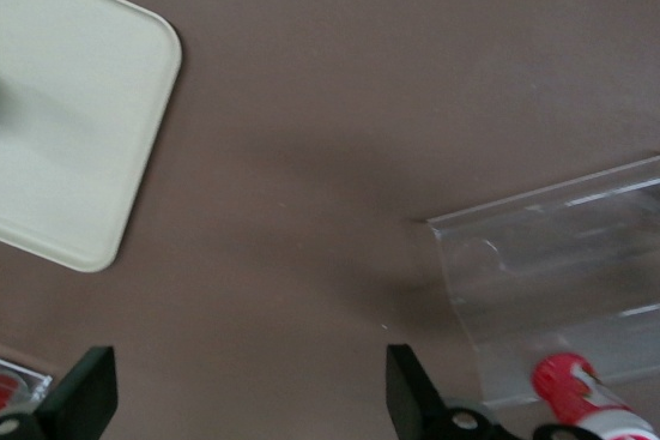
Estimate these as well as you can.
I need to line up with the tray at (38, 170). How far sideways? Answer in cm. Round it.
The lateral move that lines the hand up with the tray at (38, 170) is 23 centimeters left.

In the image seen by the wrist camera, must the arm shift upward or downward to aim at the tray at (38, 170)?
In my own camera frame, to point at the tray at (38, 170) I have to go up.

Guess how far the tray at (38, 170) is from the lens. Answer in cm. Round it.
The distance between the lens and the tray at (38, 170) is 45 centimeters.

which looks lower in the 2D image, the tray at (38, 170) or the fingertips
The fingertips are lower in the 2D image.

